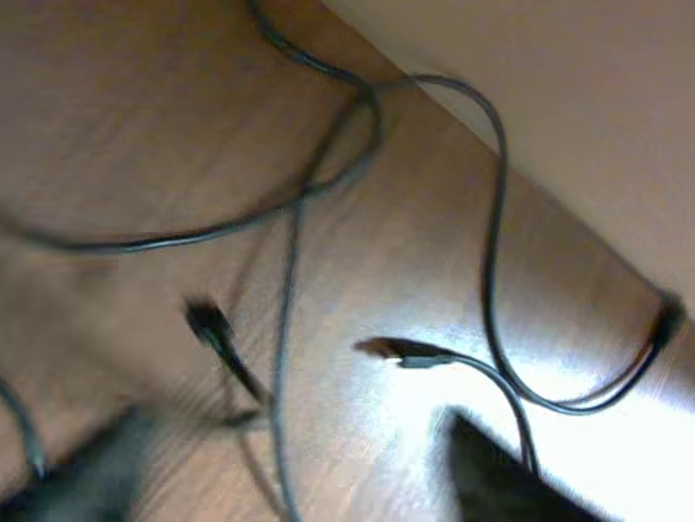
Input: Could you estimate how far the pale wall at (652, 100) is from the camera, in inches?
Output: 10.1 in.
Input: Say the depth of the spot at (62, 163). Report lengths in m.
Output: 0.246 m.
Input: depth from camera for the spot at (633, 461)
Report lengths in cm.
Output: 37.9 cm.
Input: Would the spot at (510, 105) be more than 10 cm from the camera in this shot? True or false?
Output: True.
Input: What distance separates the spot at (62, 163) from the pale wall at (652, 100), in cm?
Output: 31.5 cm.
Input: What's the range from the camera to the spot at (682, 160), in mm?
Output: 279 mm.
